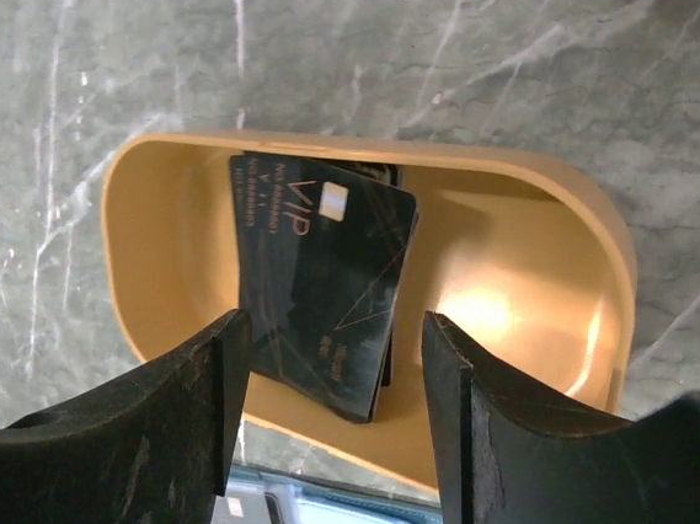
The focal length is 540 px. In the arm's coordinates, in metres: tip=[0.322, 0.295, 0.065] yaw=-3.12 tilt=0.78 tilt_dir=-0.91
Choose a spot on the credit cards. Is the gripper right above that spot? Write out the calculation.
Credit cards: at (316, 250)
Where the gripper would land: (379, 300)
Gap right in the picture ≈ -0.023 m
Gap up in the picture ≈ 0.013 m
Picture right, in the arm's axes = (cos(yaw), sin(yaw)) = (cos(-3.12), sin(-3.12)) = (-1.000, -0.022)
Picture up, in the arm's axes = (-sin(yaw), cos(yaw)) = (0.022, -1.000)
Move = gap right × picture right + gap up × picture up = -0.023 × (-1.000, -0.022) + 0.013 × (0.022, -1.000) = (0.023, -0.012) m
Goal = tip + move = (0.322, 0.295) + (0.023, -0.012) = (0.345, 0.283) m
Distance to move = √(0.023² + (-0.012)²) = 0.026 m
Lined up (within 0.02 m)? 0.026 ≥ 0.02, so no
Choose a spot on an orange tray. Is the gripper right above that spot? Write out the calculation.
Orange tray: at (119, 213)
Where the gripper would land: (379, 300)
Gap right in the picture ≈ -0.112 m
Gap up in the picture ≈ 0.019 m
Picture right, in the arm's axes = (cos(yaw), sin(yaw)) = (cos(-3.12), sin(-3.12)) = (-1.000, -0.022)
Picture up, in the arm's axes = (-sin(yaw), cos(yaw)) = (0.022, -1.000)
Move = gap right × picture right + gap up × picture up = -0.112 × (-1.000, -0.022) + 0.019 × (0.022, -1.000) = (0.112, -0.017) m
Goal = tip + move = (0.322, 0.295) + (0.112, -0.017) = (0.434, 0.278) m
Distance to move = √(0.112² + (-0.017)²) = 0.113 m
Lined up (within 0.02 m)? 0.113 ≥ 0.02, so no
